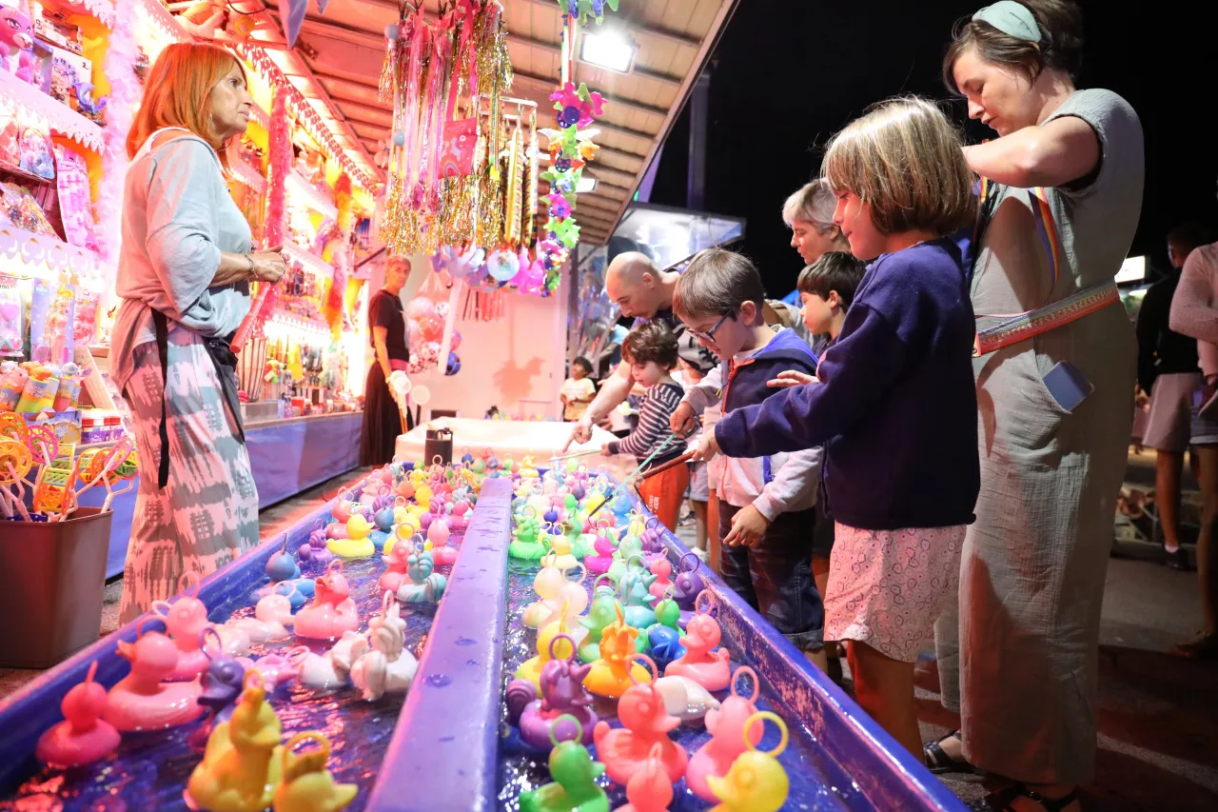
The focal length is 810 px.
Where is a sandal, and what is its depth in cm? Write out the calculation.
Position in the image: (1030, 794)
Edges: (986, 798), (1077, 799)
Apparent size = √((1077 - 986)² + (799 - 798)²) = 91 px
Actual size ≈ 16.5 cm
Distance from the camera = focal length · actual size / apparent size = 810 · 16.5 / 91 = 146.9 cm
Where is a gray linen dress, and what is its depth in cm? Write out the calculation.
Position in the image: (1048, 474)
Edges: (1013, 777), (1087, 94)
Apparent size = √((1087 - 1013)² + (777 - 94)²) = 687 px
Actual size ≈ 125.7 cm
Distance from the camera = focal length · actual size / apparent size = 810 · 125.7 / 687 = 148.2 cm
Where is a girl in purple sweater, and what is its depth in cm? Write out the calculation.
Position in the image: (887, 402)
Edges: (877, 719), (901, 99)
Apparent size = √((901 - 877)² + (719 - 99)²) = 620 px
Actual size ≈ 104.4 cm
Distance from the camera = focal length · actual size / apparent size = 810 · 104.4 / 620 = 136.4 cm
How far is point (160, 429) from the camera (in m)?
1.68
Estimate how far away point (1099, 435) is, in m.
1.47
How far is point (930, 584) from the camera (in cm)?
134.7
